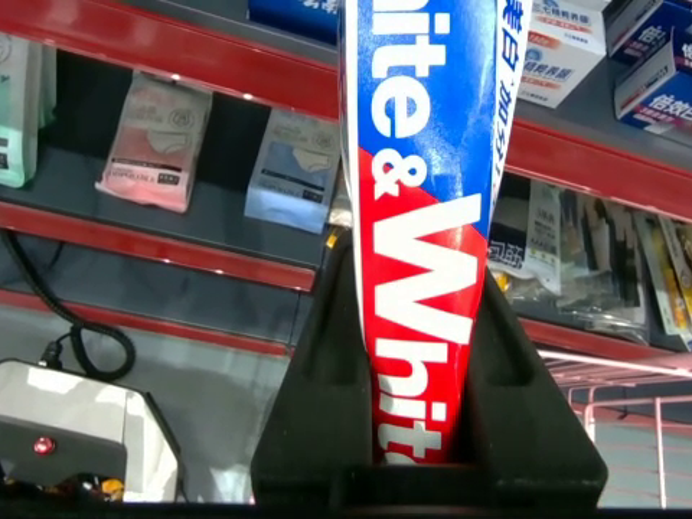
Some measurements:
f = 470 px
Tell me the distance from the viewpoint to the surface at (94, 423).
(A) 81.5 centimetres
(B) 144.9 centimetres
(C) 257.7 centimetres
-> (A)
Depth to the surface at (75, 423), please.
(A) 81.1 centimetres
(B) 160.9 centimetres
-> (A)
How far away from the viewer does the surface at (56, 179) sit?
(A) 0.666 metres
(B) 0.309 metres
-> (A)
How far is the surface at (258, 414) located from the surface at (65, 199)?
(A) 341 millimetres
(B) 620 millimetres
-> (B)
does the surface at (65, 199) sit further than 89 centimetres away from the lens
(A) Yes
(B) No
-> (B)
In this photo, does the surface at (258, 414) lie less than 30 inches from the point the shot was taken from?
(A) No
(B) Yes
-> (A)
